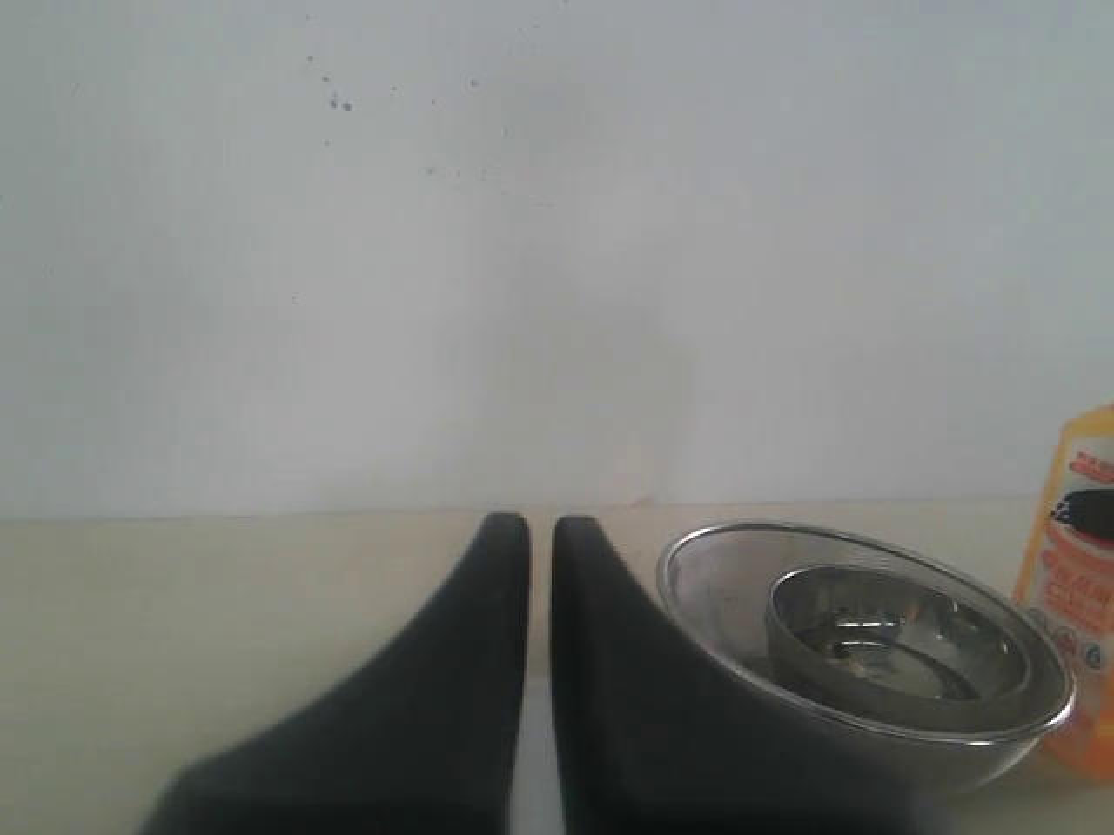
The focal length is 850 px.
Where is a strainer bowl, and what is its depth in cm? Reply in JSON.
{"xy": [718, 599], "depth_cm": 56.1}
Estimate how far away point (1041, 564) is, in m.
0.516
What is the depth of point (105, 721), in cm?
44.9
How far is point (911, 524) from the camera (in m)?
0.810
